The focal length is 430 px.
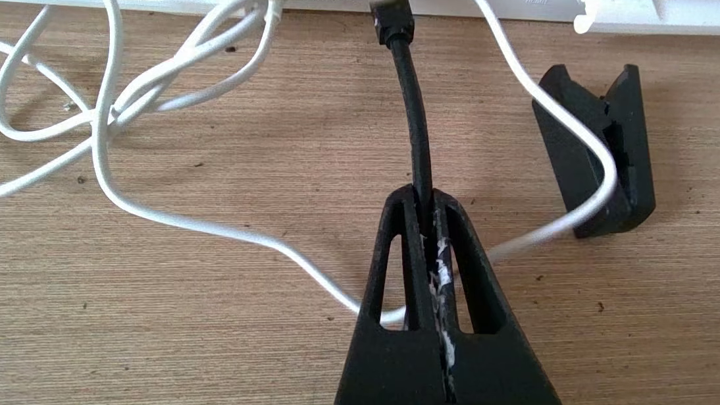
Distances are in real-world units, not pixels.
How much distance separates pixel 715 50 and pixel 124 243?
0.860ft

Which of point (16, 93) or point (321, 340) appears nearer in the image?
point (321, 340)

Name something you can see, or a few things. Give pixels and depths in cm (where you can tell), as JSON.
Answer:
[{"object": "small black clip", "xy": [572, 160], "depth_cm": 14.8}, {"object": "cable", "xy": [416, 130]}]

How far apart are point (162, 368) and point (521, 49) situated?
184mm

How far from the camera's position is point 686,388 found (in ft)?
0.431

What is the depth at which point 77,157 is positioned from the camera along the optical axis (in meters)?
0.154

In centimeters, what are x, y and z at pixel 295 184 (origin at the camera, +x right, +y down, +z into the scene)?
(-2.3, -0.6, 15.7)

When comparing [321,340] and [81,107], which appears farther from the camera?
[81,107]

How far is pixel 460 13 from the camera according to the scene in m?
0.188

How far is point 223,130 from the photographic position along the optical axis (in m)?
0.166

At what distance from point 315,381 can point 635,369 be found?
10.5 cm

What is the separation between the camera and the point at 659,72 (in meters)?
0.184

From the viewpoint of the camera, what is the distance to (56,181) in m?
0.155

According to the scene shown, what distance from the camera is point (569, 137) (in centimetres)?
15.0

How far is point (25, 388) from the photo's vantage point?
12.6 cm

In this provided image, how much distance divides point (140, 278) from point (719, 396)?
0.194 meters

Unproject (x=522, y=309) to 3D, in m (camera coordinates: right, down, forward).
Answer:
(0.055, 0.037, 0.140)
